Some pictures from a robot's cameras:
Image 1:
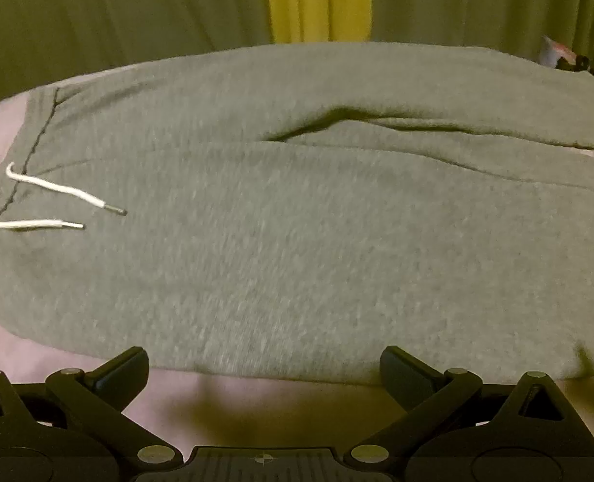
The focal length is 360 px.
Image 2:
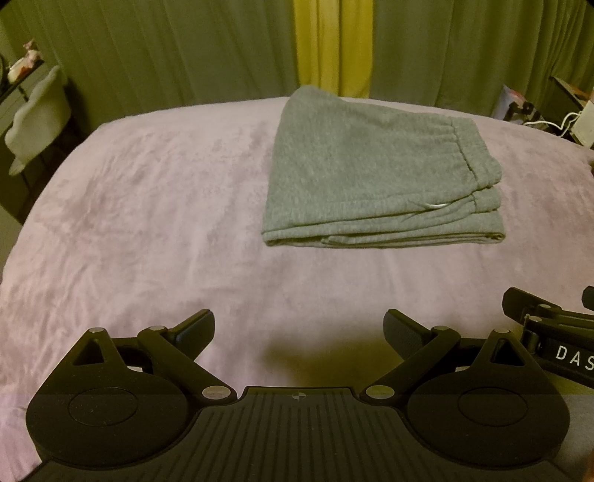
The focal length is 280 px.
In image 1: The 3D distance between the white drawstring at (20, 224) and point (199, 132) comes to 178 millimetres.
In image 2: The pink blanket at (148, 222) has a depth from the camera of 407 millimetres.
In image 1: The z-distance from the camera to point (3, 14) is 805 millimetres.
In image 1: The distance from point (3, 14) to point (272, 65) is 1279 millimetres.
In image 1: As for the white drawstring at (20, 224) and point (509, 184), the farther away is point (509, 184).
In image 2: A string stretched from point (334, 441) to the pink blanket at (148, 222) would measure 447 millimetres.
